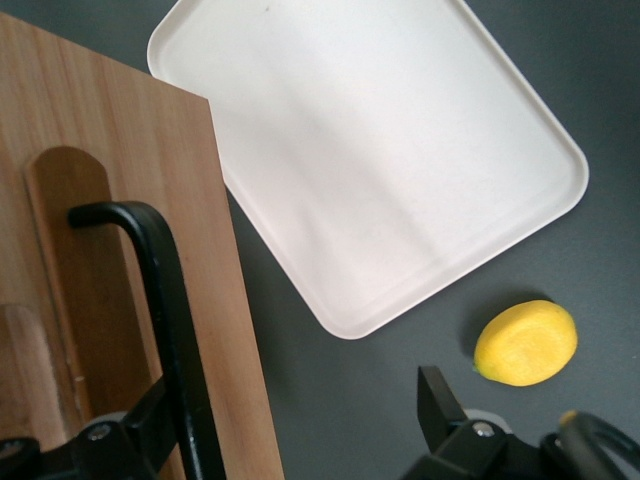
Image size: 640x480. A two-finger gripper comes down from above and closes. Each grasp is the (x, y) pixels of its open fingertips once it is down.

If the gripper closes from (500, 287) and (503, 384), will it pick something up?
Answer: Yes

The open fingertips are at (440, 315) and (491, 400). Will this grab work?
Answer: No

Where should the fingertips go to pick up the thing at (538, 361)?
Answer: [[470, 318], [577, 351]]

